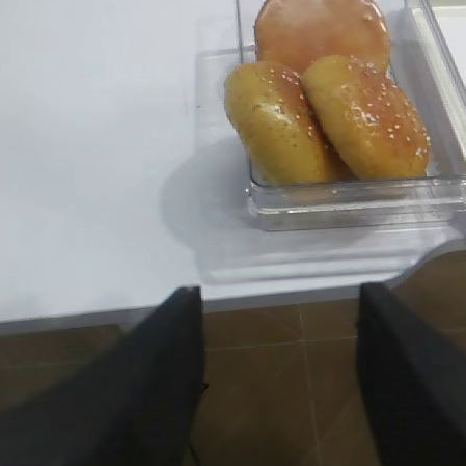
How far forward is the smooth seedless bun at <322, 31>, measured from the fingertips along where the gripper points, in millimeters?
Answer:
about 267 mm
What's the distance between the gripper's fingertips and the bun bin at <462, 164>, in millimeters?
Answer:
about 221 mm
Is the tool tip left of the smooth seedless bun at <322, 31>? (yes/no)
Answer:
yes
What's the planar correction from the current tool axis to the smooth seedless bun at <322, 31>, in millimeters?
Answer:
right by 33 mm, then up by 64 mm
